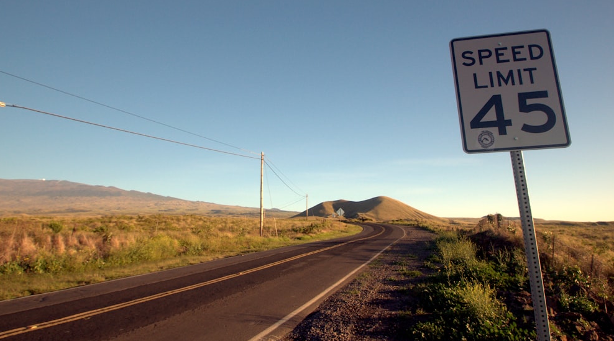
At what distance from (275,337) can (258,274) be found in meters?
6.02

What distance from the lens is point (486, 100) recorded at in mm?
2443

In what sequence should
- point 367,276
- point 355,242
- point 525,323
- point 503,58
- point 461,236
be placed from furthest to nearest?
point 355,242, point 461,236, point 367,276, point 525,323, point 503,58

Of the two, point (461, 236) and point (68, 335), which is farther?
point (461, 236)

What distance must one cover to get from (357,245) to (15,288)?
60.9ft

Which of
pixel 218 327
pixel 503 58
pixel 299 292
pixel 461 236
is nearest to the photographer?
pixel 503 58

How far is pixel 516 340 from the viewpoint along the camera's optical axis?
4230 mm

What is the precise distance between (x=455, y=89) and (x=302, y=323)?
535 cm

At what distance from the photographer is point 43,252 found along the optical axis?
13380 mm

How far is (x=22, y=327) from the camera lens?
230 inches

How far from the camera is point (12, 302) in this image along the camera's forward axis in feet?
26.1

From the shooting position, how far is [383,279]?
10358mm

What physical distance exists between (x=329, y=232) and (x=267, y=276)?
3094cm

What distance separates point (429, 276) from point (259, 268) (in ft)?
21.5

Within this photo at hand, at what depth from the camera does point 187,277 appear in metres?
10.7

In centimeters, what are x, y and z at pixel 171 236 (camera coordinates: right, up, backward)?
(-1010, -494, -2246)

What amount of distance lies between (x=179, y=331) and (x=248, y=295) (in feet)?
8.73

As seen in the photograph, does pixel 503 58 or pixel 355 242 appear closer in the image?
pixel 503 58

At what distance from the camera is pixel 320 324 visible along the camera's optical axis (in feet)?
19.5

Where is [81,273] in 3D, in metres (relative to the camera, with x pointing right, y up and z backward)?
(-9.35, -4.28, -12.43)

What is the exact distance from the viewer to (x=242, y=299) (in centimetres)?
788

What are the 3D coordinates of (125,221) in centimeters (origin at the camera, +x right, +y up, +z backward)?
(-2430, -687, -4032)
